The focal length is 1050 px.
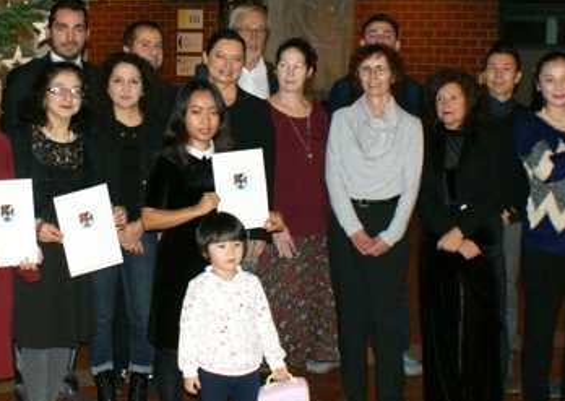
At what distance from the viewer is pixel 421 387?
6.29m

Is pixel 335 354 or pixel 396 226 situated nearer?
pixel 396 226

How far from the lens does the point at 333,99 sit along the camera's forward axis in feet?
20.0

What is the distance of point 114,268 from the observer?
5.17 metres

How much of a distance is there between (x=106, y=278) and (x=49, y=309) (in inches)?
29.4

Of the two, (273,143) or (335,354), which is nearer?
(273,143)

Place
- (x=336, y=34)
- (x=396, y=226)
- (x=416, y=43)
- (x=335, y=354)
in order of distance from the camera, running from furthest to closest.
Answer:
(x=416, y=43)
(x=336, y=34)
(x=335, y=354)
(x=396, y=226)

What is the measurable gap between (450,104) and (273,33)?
8.74 meters

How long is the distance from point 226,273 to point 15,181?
920 mm

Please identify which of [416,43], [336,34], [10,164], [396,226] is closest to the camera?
[10,164]

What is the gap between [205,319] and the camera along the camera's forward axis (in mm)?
4200

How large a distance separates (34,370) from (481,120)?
2.42m

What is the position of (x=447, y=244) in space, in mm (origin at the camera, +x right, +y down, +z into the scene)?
(781, 206, 5149)

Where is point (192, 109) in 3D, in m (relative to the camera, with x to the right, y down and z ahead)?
(-0.40, -0.40, 4.62)

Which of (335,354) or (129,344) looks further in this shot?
(335,354)

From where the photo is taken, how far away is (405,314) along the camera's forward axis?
5532 millimetres

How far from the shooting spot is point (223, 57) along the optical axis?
502 cm

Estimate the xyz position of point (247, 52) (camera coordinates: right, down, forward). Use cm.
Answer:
(-20, -84, 599)

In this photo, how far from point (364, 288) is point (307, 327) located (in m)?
0.77

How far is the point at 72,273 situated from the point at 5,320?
39cm

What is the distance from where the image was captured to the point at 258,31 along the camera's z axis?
19.5 feet

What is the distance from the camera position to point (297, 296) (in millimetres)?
5742

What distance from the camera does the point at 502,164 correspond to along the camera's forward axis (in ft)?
17.1
